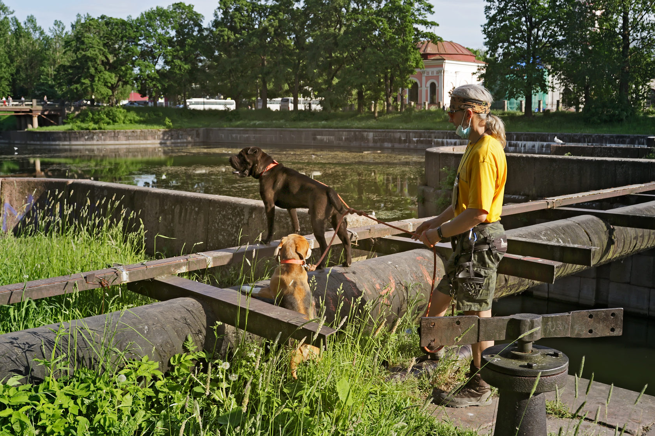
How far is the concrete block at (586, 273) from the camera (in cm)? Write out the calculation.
Edge pixels: (572, 275), (597, 268)
Physical size ≈ 38.5 cm
Apparent size = √((597 − 572)² + (275 − 268)²) = 26 px
Focal length ≈ 610 px
Distance = focal length × physical size ÷ apparent size = 610 × 38.5 ÷ 26 = 903.3 cm
